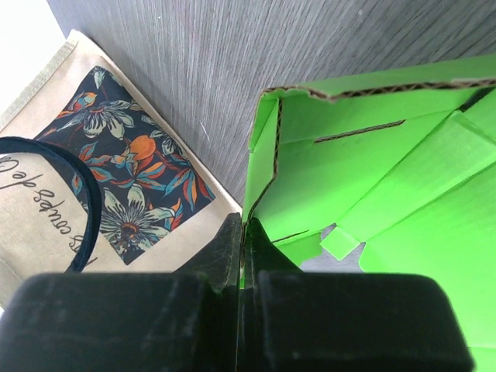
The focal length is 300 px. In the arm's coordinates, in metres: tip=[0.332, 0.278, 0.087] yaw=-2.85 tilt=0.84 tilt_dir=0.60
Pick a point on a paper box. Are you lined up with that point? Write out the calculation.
Paper box: pixel (383, 155)
Where the gripper would land if lowered straight down: (261, 206)
Offset right in the picture ≈ 0.027 m
Offset up in the picture ≈ 0.030 m
Picture right, in the arm's axes = (cos(yaw), sin(yaw)) = (cos(-2.85), sin(-2.85)) = (-0.958, -0.287)
Picture up, in the arm's axes = (-sin(yaw), cos(yaw)) = (0.287, -0.958)
Move = offset right · picture right + offset up · picture up = 0.027 · (-0.958, -0.287) + 0.030 · (0.287, -0.958) = (-0.017, -0.036) m
Goal = tip + move = (0.332, 0.278) + (-0.017, -0.036) = (0.315, 0.242) m
Distance to move = √((-0.017)² + (-0.036)²) = 0.040 m
Lined up (within 0.02 m)? 0.040 ≥ 0.02, so no
